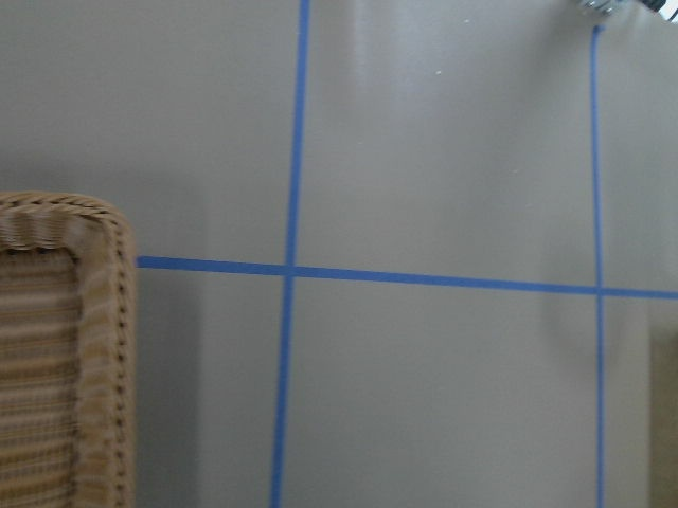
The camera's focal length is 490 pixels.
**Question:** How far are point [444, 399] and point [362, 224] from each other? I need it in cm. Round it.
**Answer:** 20 centimeters

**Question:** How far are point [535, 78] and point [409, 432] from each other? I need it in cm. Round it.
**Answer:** 45 centimeters

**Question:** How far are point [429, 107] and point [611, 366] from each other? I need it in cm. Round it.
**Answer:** 39 centimeters

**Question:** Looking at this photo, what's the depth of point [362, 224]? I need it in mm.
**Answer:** 499 millimeters

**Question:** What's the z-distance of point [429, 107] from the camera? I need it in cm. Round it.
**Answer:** 54 centimeters

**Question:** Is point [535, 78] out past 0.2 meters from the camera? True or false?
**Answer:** True

